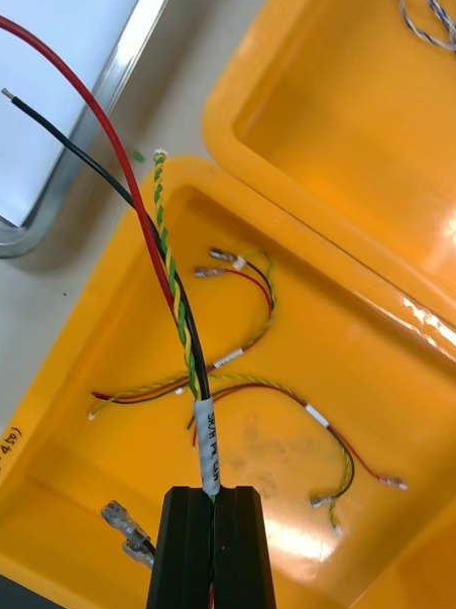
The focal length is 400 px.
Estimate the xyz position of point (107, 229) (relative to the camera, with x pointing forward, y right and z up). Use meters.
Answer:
(0.275, -0.084, 0.052)

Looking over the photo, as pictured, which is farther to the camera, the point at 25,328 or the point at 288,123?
the point at 25,328

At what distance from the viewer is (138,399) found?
11.97 inches

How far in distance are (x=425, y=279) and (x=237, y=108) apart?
0.431 feet

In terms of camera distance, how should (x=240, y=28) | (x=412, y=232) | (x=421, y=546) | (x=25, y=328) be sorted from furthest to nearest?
(x=421, y=546) > (x=25, y=328) > (x=412, y=232) > (x=240, y=28)

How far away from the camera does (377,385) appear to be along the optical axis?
0.298m

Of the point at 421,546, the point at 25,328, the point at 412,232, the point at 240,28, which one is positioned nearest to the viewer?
the point at 240,28

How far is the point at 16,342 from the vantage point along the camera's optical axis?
0.976ft

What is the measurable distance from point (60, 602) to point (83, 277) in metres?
0.233

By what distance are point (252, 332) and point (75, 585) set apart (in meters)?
0.224

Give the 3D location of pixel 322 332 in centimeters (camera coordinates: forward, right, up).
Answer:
(28.9, 6.8, -2.0)

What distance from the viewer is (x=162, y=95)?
254mm

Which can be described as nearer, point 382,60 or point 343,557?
point 382,60

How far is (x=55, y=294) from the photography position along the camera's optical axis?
0.288m

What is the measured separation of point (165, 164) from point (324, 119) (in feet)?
0.385

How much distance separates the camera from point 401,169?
26.1 cm

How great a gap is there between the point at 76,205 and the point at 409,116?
8.88 inches

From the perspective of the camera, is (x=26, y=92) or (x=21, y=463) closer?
(x=26, y=92)

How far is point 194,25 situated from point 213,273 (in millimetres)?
155

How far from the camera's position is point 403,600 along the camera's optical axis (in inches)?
12.39

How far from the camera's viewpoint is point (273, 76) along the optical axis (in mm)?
247

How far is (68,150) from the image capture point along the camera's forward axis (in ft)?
0.807

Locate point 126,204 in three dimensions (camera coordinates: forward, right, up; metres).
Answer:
(0.271, -0.070, 0.069)
